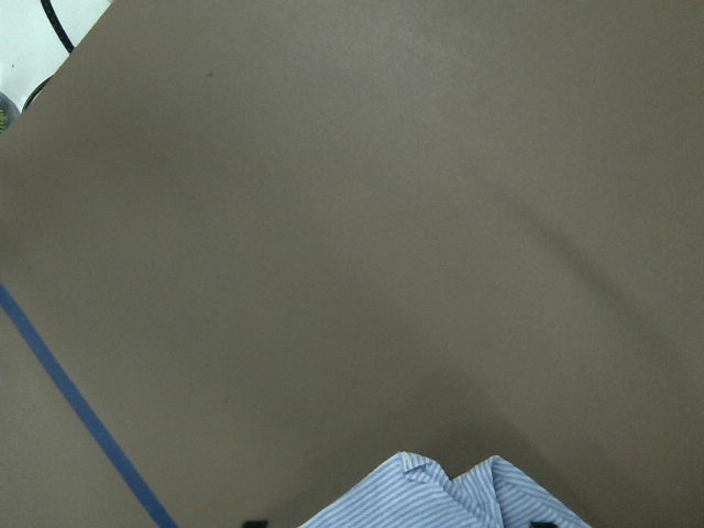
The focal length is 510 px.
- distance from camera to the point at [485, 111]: 24.0 centimetres.
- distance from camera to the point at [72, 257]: 30.2 centimetres.
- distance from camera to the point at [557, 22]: 23.4 centimetres.
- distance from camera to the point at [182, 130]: 28.5 centimetres.
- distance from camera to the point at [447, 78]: 24.6 centimetres.
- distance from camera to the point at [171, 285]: 28.3 centimetres.
